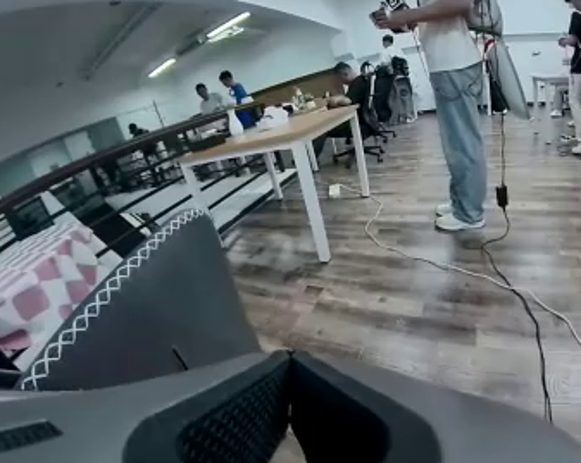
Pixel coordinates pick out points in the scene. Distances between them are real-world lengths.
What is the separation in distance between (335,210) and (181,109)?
5.158 metres

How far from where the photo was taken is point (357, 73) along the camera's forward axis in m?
2.743

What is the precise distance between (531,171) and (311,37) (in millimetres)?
5168

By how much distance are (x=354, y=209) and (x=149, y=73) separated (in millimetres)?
5995

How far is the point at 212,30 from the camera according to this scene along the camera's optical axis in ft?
14.718

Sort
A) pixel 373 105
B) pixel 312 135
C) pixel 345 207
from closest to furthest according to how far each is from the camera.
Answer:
pixel 312 135
pixel 345 207
pixel 373 105

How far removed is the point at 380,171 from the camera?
2546 millimetres

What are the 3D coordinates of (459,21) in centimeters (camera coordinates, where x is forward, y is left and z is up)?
(86.4, -78.2, 96.7)

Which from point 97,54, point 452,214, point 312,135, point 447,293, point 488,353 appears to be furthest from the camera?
point 97,54

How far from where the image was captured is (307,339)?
1.056 meters

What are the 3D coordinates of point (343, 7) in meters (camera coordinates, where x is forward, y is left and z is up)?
(4.321, -1.106, 4.674)

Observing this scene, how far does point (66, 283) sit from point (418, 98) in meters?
6.090

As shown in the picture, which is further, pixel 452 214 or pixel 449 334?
pixel 452 214

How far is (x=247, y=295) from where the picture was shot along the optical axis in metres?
1.417

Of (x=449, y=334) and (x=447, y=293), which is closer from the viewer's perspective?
(x=449, y=334)

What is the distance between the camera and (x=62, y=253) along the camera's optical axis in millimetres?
583

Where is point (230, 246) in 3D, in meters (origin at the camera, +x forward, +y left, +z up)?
(1.967, 0.462, -0.121)

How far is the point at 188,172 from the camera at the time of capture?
1687 millimetres

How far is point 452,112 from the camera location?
3.590ft

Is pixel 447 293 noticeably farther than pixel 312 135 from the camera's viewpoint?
No

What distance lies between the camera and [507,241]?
1.159m

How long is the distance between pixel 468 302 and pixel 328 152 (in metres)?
2.970

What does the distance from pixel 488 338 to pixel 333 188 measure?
5.964 feet
